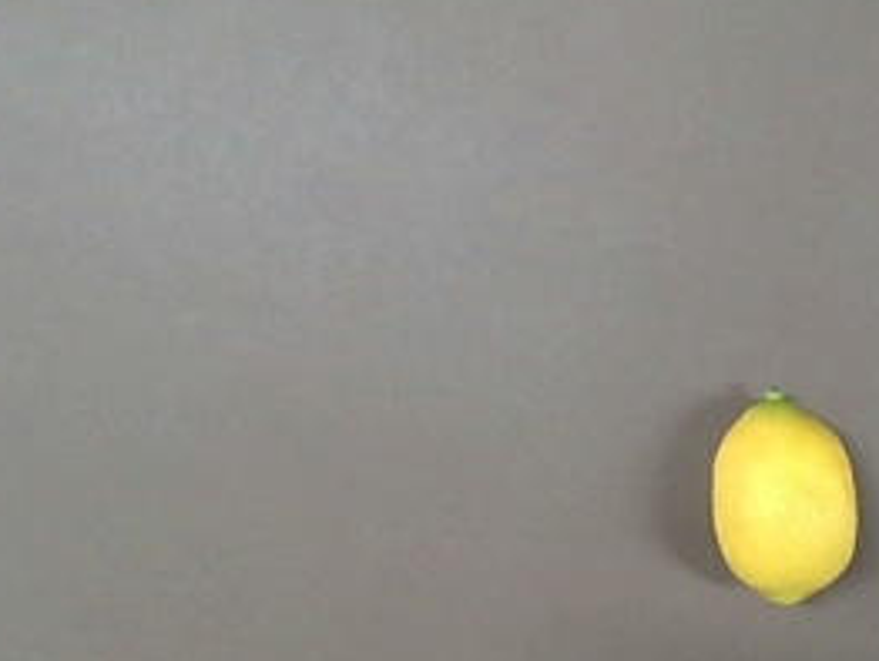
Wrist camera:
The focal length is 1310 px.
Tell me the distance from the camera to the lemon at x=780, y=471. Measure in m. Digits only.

0.555

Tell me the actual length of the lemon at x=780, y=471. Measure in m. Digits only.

0.089

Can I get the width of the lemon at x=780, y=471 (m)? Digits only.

0.061

